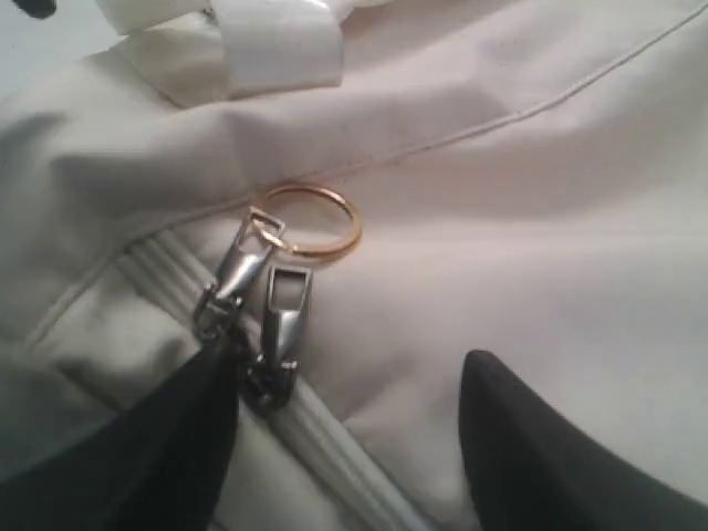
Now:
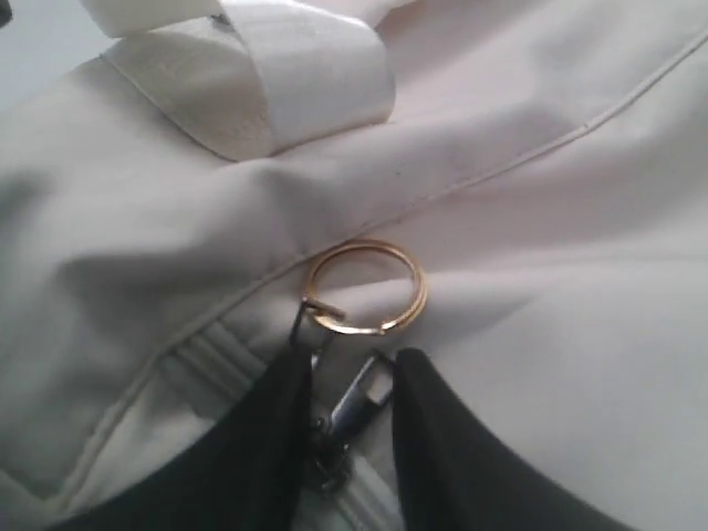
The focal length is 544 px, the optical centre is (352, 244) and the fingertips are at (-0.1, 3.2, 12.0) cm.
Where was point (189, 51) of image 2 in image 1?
[180, 42]
